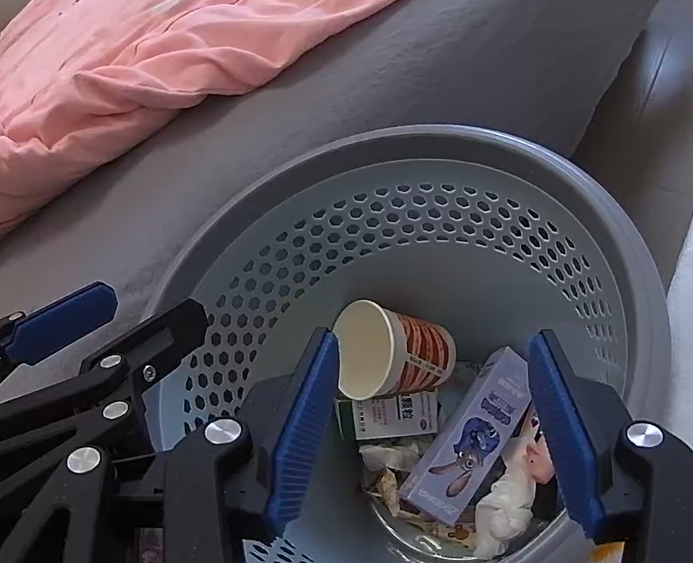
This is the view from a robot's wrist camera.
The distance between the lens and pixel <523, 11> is 39.5 cm.
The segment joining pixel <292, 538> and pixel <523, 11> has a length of 48.0 cm.
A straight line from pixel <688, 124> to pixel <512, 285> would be 81.0 cm long.
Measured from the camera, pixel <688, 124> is 78.1 cm away.
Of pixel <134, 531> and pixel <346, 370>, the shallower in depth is pixel <134, 531>.
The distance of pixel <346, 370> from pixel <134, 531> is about 28.7 cm.
